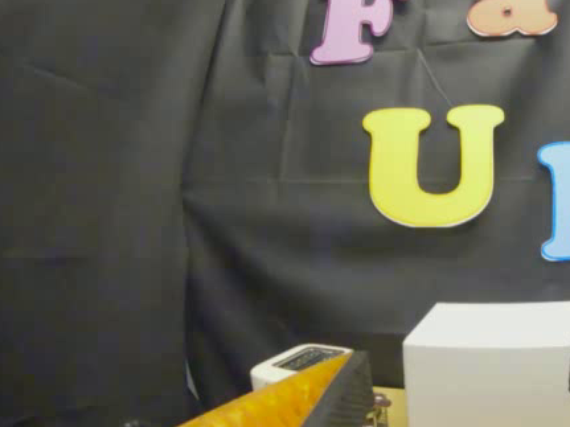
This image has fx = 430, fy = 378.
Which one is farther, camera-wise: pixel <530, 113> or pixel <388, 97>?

Pixel <388, 97> is further away.

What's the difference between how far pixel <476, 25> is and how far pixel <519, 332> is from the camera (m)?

Looks like 0.382 m.

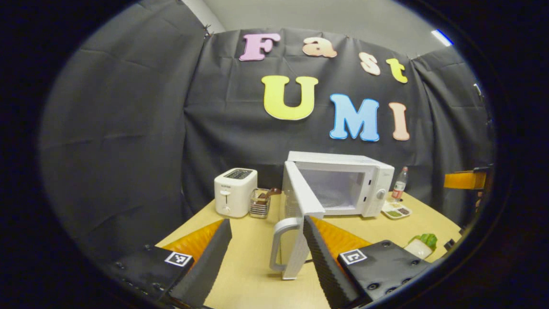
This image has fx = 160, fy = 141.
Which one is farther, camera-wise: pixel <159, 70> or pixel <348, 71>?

Pixel <348, 71> is further away.

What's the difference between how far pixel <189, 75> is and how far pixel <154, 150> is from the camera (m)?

Looks like 0.154 m.

